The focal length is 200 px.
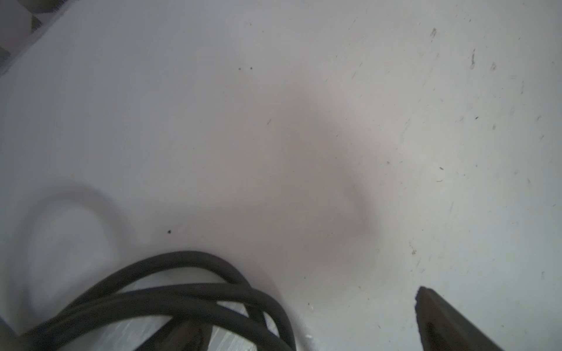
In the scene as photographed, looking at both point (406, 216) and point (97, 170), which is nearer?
point (97, 170)

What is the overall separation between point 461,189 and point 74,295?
0.25 meters

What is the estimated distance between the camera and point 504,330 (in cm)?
15.9

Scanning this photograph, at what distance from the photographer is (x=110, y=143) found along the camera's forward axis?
9.9 cm

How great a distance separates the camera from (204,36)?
4.51 inches

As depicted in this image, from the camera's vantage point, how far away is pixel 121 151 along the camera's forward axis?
0.10 metres

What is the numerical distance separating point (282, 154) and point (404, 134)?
0.10m

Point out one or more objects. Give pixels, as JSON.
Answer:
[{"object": "coiled black cord", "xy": [195, 298]}]

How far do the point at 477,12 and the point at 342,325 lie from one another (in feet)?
0.90

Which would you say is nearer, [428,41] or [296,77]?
[296,77]

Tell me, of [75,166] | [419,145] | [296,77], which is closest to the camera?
[75,166]

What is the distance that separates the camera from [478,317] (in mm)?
154

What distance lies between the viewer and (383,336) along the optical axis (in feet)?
0.42

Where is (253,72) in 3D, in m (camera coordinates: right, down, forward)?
(-0.024, -0.063, 0.120)

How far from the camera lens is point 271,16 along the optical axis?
12.5 cm

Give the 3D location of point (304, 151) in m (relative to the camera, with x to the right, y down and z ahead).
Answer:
(0.008, -0.019, 0.124)

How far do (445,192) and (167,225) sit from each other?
0.628 feet

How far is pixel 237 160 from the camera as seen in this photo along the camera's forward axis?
114mm
